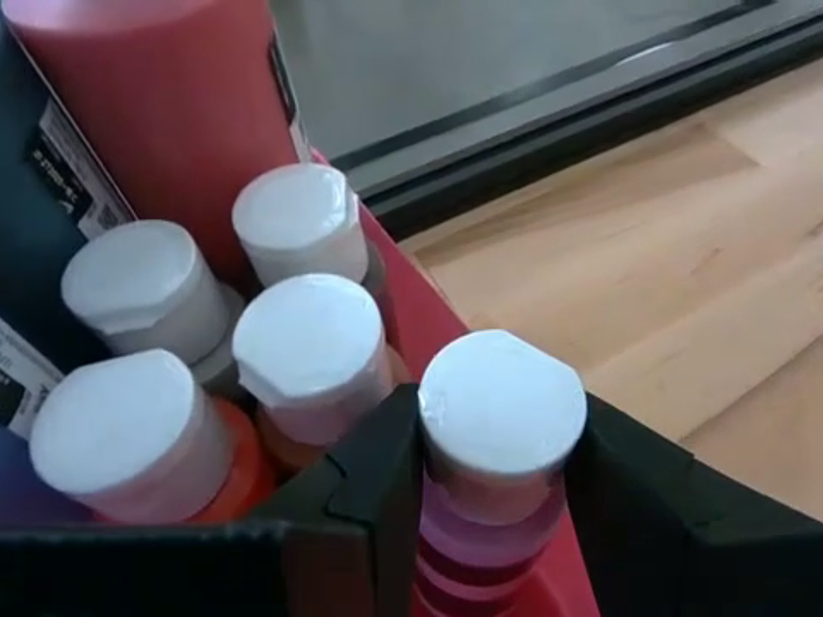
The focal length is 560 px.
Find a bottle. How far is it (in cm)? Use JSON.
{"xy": [163, 67], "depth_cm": 10.3}
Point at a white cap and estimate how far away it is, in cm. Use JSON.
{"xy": [132, 443], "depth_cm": 8.5}
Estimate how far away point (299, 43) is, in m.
2.044
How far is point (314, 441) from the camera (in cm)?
10.2
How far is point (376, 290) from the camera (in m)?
0.133
